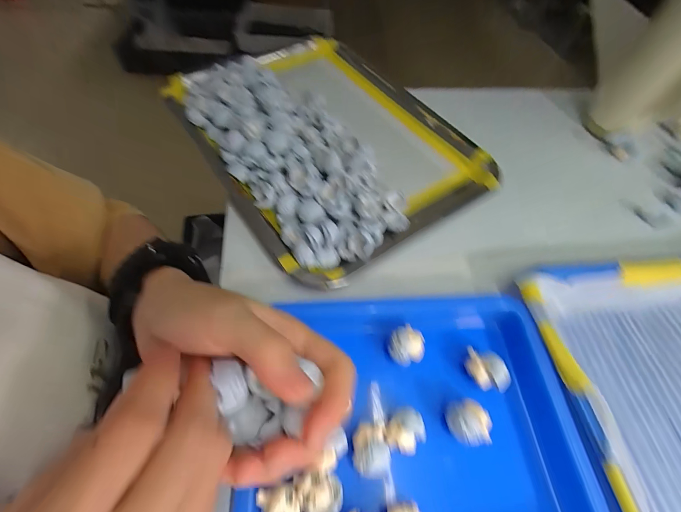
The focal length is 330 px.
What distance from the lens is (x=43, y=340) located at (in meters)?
0.171

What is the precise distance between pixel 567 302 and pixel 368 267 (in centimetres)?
17.1

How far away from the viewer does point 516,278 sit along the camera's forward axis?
0.903 feet

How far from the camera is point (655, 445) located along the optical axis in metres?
0.242

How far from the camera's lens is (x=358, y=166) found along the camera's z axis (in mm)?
314

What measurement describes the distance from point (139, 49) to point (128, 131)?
0.477 meters

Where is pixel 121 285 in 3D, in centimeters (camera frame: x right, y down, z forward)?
(-13.2, 1.8, 19.8)

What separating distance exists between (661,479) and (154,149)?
61.11 inches

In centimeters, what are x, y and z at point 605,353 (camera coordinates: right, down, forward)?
(21.8, 8.0, 27.0)

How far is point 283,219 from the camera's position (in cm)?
30.4

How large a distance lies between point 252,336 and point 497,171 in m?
0.333

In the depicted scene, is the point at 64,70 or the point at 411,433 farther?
the point at 64,70

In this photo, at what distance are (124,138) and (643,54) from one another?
1541mm

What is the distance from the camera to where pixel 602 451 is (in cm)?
20.7

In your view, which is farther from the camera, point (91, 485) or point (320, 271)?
point (320, 271)

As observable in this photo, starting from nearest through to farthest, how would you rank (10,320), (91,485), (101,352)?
(91,485), (10,320), (101,352)

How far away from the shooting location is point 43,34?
1113 mm

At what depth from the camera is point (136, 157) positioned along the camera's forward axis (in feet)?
4.497

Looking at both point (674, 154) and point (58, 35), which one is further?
point (58, 35)

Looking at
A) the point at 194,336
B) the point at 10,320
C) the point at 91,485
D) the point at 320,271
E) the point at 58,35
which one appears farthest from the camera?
the point at 58,35

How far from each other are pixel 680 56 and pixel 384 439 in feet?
1.572

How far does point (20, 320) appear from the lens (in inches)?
6.54

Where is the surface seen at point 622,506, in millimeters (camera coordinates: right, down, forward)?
(168, 149, 196)
